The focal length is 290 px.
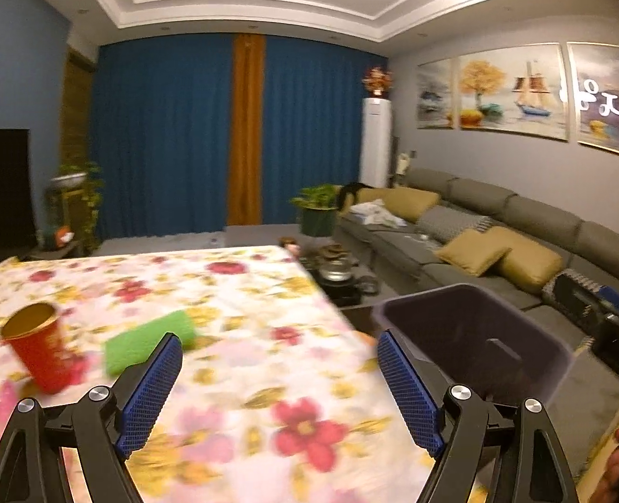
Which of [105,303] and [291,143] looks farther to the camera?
[291,143]

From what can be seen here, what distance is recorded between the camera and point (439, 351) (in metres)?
0.408

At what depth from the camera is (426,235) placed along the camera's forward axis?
2.271m

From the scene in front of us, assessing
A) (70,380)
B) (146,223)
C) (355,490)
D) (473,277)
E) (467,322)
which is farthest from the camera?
(146,223)

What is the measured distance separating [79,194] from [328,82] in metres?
2.999

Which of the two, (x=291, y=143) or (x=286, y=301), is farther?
(x=291, y=143)

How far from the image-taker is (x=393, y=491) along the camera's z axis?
157 mm

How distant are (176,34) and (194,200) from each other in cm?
209.9

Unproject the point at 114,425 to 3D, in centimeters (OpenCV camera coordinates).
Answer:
(-5.2, 4.8, 5.3)

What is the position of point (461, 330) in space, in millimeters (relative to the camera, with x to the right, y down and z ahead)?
(254, 125, 413)

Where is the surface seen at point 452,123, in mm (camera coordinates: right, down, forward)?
(1481, -1298, 2452)

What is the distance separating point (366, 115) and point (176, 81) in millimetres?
2291

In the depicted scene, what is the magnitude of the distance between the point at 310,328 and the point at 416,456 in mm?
223

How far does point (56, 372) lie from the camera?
186mm

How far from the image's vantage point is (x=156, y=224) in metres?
2.983

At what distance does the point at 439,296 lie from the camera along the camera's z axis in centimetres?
38.2

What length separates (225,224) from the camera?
10.732ft

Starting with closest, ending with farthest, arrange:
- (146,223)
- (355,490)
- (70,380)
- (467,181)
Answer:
(355,490)
(70,380)
(467,181)
(146,223)

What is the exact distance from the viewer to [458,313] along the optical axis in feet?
1.341

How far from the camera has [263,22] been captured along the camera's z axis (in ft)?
7.708

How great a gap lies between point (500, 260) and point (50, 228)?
3.156 meters

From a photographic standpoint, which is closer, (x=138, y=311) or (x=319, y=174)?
(x=138, y=311)

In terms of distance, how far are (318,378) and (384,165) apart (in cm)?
338.9
